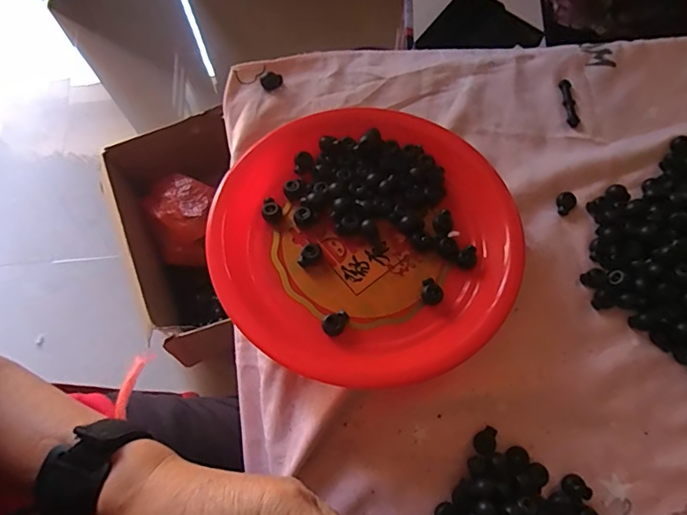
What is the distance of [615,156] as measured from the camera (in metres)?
0.458

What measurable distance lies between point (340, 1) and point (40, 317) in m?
1.010

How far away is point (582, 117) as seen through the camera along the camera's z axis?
1.556ft

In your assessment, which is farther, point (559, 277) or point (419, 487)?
point (559, 277)

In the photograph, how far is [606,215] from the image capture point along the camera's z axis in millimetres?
428

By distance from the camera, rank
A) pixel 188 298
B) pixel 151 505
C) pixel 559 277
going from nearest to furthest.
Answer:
pixel 151 505 → pixel 559 277 → pixel 188 298

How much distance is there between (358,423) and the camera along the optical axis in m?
0.381

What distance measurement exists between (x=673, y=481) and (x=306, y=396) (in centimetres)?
30.6

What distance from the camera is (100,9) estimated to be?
1165 millimetres

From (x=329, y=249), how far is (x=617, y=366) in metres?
0.271

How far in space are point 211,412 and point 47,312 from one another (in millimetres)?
650

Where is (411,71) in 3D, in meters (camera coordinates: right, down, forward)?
(0.072, -0.195, 0.489)

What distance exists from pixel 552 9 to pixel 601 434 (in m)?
0.639

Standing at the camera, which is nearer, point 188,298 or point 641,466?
point 641,466

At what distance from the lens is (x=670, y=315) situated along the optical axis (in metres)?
0.390

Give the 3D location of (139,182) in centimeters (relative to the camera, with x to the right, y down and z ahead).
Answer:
(-35.7, -13.2, 83.5)

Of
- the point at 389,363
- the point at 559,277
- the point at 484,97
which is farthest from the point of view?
the point at 484,97

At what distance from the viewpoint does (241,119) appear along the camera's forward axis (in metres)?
0.468

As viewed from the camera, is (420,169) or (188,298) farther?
(188,298)

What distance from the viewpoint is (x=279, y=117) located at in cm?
46.5

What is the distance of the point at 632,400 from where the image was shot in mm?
385

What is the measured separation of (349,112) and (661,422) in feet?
1.280

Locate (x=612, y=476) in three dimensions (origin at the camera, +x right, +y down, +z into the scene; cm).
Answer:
(21.9, 17.8, 36.5)
